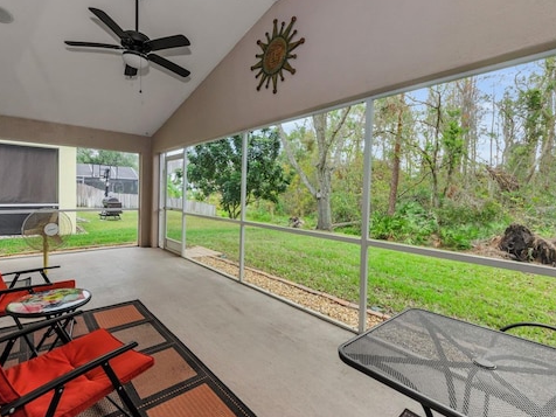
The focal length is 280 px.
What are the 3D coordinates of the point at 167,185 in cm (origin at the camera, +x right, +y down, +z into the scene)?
(-256, -54, 616)

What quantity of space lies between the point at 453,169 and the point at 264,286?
290 centimetres

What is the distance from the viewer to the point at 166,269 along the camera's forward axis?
4631 mm

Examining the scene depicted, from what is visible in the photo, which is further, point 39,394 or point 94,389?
point 94,389

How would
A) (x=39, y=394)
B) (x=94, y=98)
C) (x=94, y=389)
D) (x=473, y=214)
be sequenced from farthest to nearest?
(x=94, y=98)
(x=473, y=214)
(x=94, y=389)
(x=39, y=394)

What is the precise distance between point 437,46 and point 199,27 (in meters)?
2.90

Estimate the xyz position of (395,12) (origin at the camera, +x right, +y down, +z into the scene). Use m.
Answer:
(0.96, -1.64, 2.36)

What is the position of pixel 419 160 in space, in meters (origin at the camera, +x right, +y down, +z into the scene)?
(1.32, -0.46, 2.77)

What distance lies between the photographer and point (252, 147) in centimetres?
423

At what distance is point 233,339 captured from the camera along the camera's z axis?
2.60m

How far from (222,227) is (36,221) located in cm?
264

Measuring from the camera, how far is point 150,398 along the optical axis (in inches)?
70.3

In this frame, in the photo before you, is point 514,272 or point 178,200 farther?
point 178,200

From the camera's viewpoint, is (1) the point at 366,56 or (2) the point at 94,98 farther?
(2) the point at 94,98

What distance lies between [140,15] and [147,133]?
3.17m

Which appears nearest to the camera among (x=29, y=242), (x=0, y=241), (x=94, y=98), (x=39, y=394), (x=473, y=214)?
(x=39, y=394)

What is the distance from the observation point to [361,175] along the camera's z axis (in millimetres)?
3063

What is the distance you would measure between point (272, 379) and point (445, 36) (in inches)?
111

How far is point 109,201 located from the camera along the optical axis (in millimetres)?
6489

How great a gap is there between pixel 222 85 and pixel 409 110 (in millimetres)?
2739

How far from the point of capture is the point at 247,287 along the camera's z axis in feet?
13.2

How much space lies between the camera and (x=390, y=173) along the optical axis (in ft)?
9.50

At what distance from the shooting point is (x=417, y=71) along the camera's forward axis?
89.3 inches
